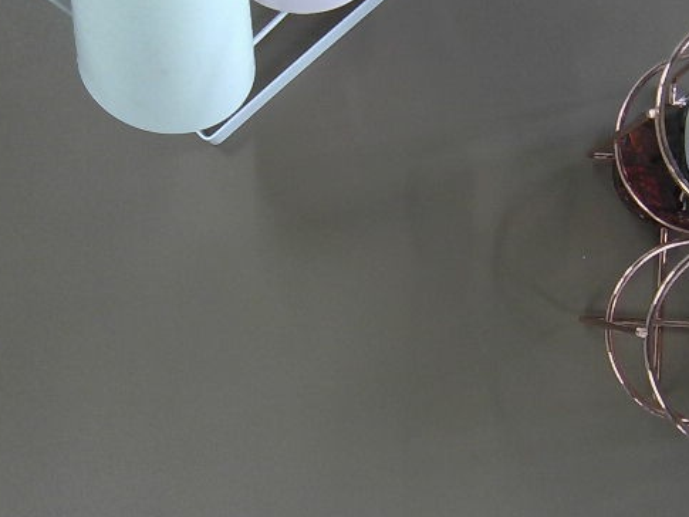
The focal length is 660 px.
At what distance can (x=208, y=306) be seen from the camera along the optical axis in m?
0.383

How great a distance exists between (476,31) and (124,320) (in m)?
0.258

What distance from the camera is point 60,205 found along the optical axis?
0.396m

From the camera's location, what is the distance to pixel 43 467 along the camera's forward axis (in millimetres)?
396

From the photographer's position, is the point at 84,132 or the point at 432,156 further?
the point at 84,132

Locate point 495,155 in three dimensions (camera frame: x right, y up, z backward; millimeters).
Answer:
(84, 57, -362)

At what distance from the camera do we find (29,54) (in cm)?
39.8

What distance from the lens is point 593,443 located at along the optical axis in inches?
13.90

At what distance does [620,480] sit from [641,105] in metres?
0.205

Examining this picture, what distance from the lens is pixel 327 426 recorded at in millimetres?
373

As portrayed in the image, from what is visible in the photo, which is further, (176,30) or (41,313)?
(41,313)

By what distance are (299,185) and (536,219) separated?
134 millimetres

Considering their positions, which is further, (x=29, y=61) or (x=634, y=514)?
(x=29, y=61)

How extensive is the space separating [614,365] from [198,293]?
0.236 m

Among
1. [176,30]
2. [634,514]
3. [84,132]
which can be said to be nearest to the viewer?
[176,30]

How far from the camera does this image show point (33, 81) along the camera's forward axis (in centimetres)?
39.8

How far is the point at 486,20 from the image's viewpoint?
1.193ft

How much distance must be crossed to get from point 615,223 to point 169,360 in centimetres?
26.2

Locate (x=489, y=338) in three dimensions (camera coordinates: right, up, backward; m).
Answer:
(0.080, -0.045, -0.362)

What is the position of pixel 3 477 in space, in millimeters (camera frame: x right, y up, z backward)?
(-199, -129, -399)

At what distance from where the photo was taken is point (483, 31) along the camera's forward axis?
1.193 feet

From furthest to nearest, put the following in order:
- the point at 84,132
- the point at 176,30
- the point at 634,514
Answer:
the point at 84,132
the point at 634,514
the point at 176,30

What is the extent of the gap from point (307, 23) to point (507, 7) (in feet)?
0.367
